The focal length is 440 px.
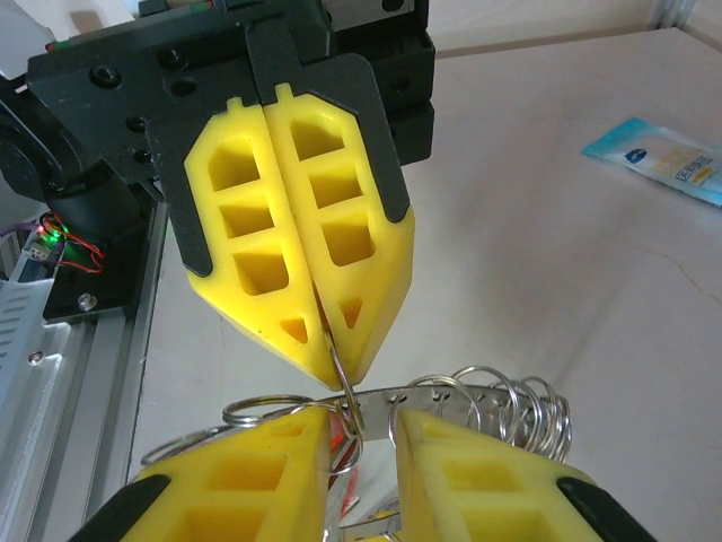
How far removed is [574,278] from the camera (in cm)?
34.3

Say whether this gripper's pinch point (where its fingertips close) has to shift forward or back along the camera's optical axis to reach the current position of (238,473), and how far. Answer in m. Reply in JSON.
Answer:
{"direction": "back", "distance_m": 0.022}

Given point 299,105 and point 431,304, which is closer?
point 299,105

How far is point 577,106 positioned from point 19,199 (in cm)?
61.3

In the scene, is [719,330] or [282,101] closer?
[282,101]

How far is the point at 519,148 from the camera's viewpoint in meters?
0.461

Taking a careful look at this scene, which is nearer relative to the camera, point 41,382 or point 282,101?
point 282,101

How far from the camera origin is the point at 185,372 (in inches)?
12.11

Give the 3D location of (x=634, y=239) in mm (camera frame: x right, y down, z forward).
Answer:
(229, -26, 365)

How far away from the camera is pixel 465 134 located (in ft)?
1.593

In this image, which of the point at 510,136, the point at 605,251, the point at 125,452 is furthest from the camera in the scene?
the point at 510,136

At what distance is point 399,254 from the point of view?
3.79 inches

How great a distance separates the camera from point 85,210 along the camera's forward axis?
0.345m

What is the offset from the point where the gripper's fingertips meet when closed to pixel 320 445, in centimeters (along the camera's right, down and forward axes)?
(-0.8, -0.3, -1.7)

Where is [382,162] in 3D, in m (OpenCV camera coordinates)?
(0.005, -0.024, 0.098)

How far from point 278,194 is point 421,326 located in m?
0.242

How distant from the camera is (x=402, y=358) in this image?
30.6 cm

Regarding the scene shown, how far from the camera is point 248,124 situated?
97 mm

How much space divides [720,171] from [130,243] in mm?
521

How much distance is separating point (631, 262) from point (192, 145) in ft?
1.175

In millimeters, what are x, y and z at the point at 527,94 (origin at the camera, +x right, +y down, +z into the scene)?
(205, -215, 536)

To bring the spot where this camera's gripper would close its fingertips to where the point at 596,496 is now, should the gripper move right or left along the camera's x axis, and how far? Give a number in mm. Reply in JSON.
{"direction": "right", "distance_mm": 31}

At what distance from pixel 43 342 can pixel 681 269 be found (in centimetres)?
49.2

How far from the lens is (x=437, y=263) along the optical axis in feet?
1.187

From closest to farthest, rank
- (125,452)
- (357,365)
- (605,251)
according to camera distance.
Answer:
(357,365)
(125,452)
(605,251)

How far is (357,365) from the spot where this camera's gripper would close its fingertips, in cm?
1.4

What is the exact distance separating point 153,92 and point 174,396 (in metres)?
0.237
